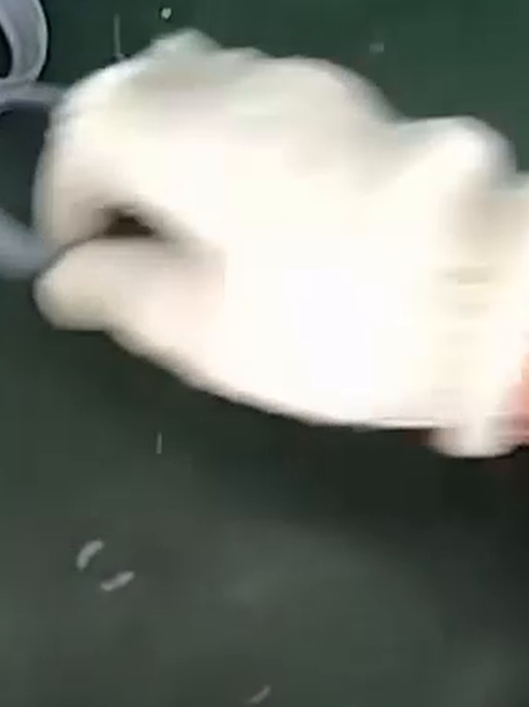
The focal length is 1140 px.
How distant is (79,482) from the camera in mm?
344

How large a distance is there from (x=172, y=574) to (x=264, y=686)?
1.61 inches

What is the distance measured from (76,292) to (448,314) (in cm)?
10.1

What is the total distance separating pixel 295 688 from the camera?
12.98 inches

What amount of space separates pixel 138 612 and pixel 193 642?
0.058 feet

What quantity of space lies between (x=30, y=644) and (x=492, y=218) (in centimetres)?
18.0

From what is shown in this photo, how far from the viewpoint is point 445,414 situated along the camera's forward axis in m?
0.250

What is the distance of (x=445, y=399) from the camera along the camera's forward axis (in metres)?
0.248

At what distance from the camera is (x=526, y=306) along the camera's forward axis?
0.236 m

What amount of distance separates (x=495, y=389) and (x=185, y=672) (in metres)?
0.140

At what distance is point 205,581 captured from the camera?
0.339 metres

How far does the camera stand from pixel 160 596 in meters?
0.338

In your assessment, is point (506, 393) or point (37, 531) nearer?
point (506, 393)

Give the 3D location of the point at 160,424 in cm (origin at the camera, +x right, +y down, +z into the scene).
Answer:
(-3.1, 2.1, 34.9)

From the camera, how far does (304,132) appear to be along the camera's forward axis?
0.824ft

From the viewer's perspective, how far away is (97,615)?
1.097ft

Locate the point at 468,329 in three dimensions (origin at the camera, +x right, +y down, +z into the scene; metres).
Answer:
(0.043, -0.005, 0.239)

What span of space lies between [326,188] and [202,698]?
0.524 feet

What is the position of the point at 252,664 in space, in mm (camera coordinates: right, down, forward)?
(-3, 87, 333)
